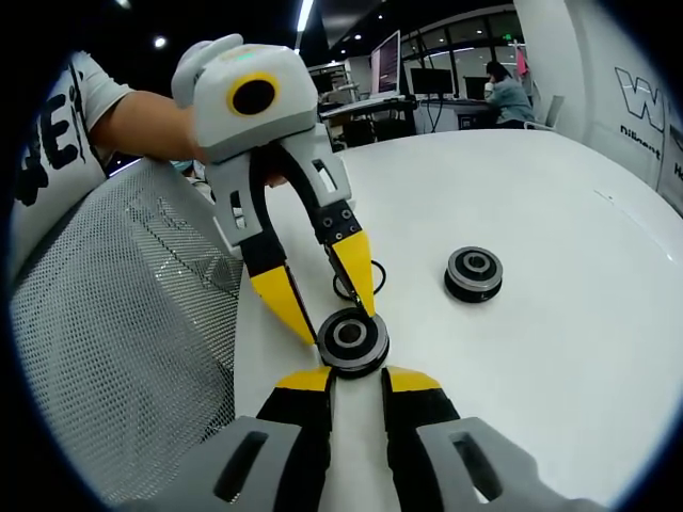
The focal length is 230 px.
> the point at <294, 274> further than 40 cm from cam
no
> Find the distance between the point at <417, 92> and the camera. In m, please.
1.894
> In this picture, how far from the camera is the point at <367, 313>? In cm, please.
12.4
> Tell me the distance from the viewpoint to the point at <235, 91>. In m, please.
0.076
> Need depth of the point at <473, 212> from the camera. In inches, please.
8.6
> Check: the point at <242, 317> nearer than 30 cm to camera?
yes
